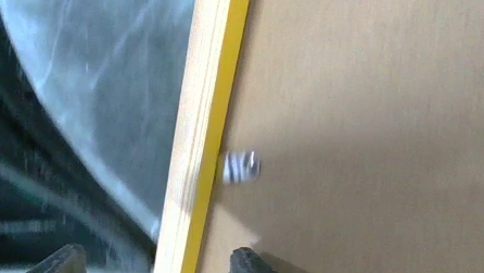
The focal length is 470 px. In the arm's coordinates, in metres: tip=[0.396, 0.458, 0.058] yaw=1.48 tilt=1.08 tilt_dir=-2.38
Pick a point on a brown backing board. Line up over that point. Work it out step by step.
Brown backing board: pixel (430, 101)
Spot straight below the gripper: (242, 234)
Error right in the image ≈ 0.061 m
Error up in the image ≈ 0.049 m
Image right, in the arm's axes = (cos(yaw), sin(yaw)) = (cos(1.48), sin(1.48)) = (0.091, 0.996)
Image up, in the arm's axes = (-sin(yaw), cos(yaw)) = (-0.996, 0.091)
Move = error right × image right + error up × image up = 0.061 × (0.091, 0.996) + 0.049 × (-0.996, 0.091) = (-0.043, 0.065) m
Goal = tip + move = (0.396, 0.458) + (-0.043, 0.065) = (0.353, 0.523) m
Length of the move = √((-0.043)² + 0.065²) = 0.078 m
Already lined up (within 0.02 m)? 0.078 ≥ 0.02, so no
